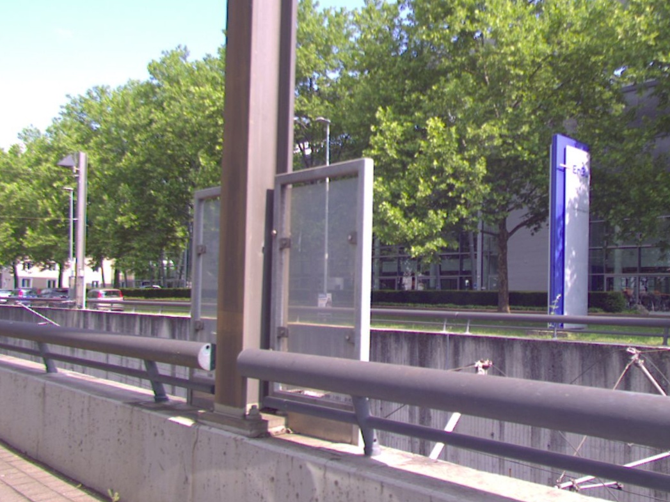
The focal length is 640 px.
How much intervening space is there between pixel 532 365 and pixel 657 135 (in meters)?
13.2

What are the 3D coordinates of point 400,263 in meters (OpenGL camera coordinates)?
(0.26, -0.05, -2.49)

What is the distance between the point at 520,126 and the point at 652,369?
809 cm

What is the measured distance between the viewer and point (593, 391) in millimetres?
9663

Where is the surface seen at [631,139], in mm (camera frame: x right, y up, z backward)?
(10608, 3905, -21748)

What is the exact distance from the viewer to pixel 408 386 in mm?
12818

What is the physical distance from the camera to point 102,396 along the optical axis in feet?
79.9

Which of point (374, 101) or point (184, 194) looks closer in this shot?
point (374, 101)

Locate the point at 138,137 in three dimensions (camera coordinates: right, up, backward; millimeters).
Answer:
(-13898, 7893, -48881)

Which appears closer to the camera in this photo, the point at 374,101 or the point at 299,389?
the point at 374,101

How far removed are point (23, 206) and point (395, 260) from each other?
71.4 metres

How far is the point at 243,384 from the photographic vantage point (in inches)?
687

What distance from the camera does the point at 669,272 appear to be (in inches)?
1998

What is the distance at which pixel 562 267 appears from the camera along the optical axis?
6.97 feet

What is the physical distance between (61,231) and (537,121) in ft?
197

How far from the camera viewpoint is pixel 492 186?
7.90 ft

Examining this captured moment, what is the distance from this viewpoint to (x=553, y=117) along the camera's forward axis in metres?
2.17

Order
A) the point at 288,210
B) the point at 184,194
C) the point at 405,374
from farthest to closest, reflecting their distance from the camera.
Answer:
the point at 184,194 > the point at 288,210 > the point at 405,374

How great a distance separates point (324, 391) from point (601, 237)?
386 inches

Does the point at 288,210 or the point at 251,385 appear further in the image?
the point at 288,210

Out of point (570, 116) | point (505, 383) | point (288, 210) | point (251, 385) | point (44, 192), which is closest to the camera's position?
point (570, 116)

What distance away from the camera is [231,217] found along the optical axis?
34.7 meters

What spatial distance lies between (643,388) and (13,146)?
245ft
